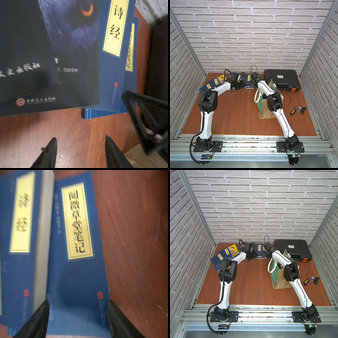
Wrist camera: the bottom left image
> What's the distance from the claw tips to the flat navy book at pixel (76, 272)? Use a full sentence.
Measured at the fingertips, my distance to the flat navy book at pixel (76, 272) is 0.035 m.
